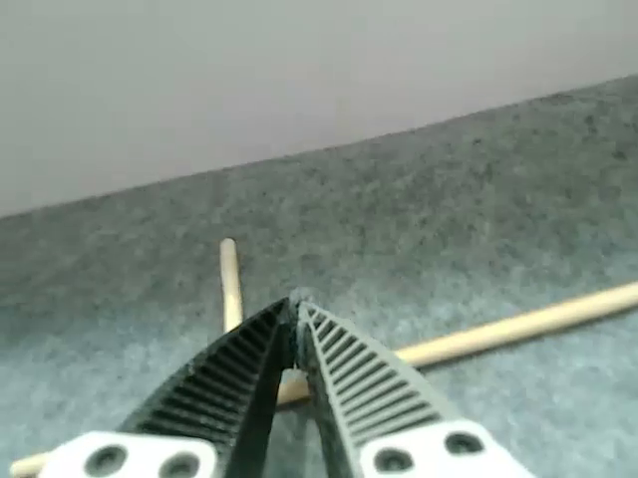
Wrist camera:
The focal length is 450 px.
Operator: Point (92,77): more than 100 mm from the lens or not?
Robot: Yep.
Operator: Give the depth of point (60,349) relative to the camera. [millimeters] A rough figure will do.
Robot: 175 mm.
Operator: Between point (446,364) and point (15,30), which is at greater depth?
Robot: Point (15,30).
